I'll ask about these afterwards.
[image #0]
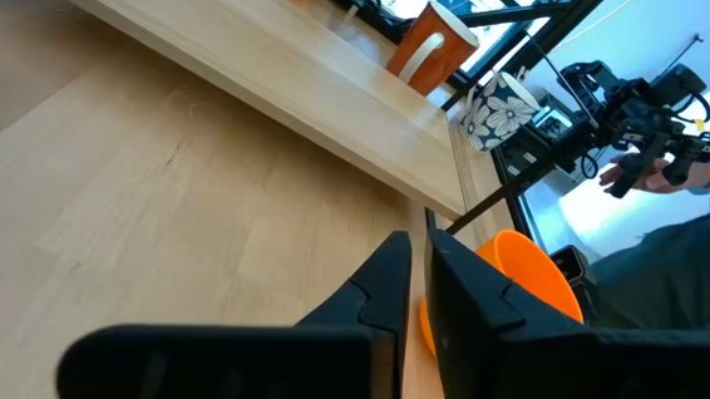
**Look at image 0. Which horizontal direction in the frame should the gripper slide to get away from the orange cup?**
left

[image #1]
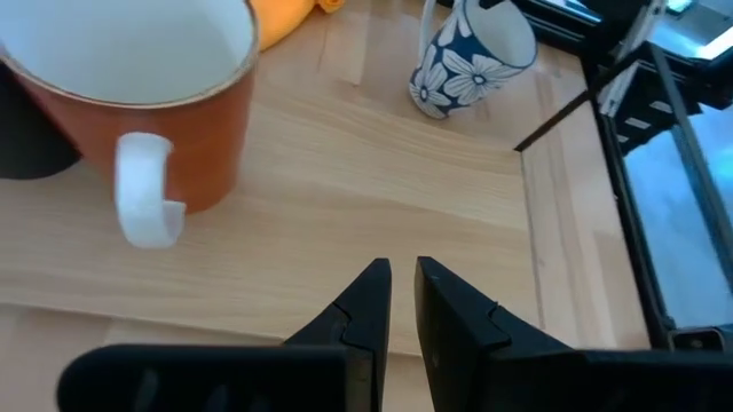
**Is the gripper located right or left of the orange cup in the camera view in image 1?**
right

